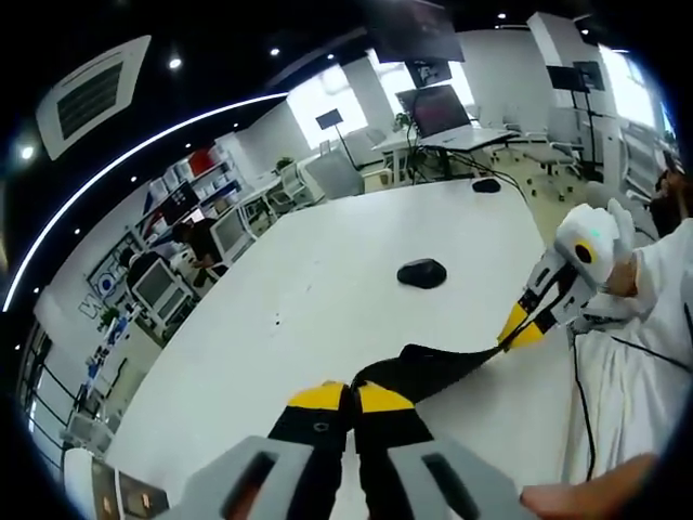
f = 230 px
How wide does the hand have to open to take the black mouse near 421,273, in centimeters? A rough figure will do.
around 6cm

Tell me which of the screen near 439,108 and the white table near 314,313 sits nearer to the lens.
the white table

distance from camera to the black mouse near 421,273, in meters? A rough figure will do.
around 0.42m

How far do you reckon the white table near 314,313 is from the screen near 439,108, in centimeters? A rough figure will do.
around 96cm

